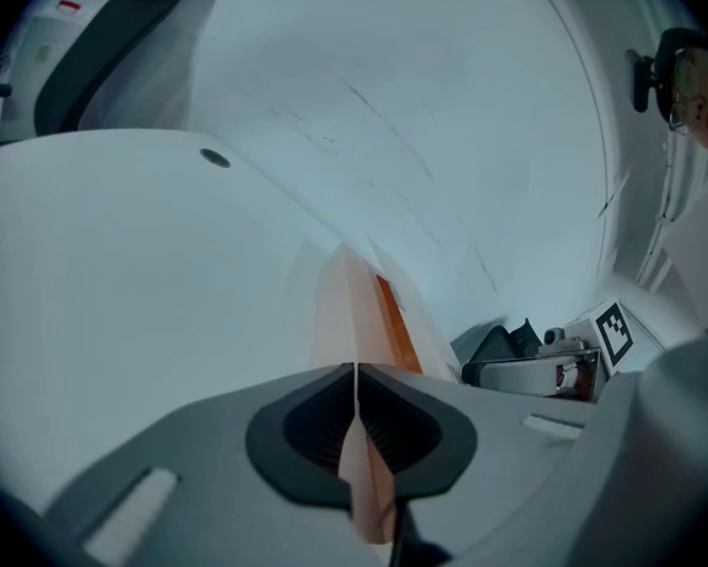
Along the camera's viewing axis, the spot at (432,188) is 47.8 centimetres out.
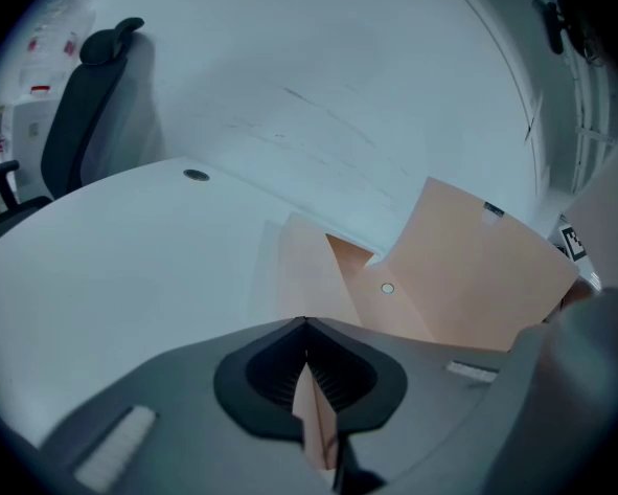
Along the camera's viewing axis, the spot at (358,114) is 39.2 centimetres out.
